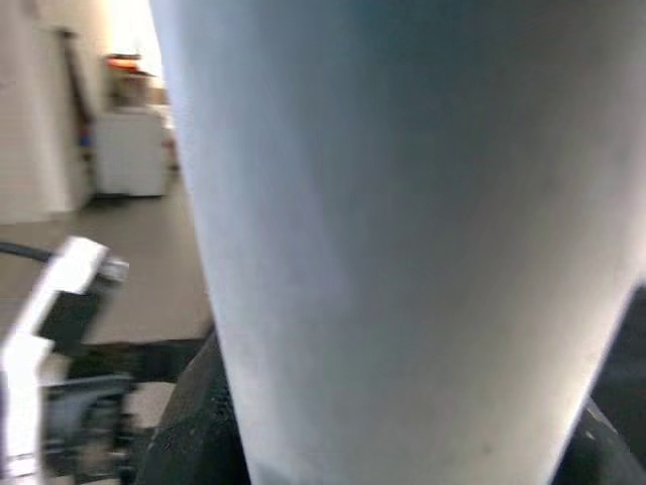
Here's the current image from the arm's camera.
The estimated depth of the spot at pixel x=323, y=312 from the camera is 2 inches.
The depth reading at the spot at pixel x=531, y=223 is 2 inches.
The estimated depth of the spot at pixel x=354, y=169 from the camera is 2 inches.
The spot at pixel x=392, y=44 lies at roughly 2 inches from the camera.
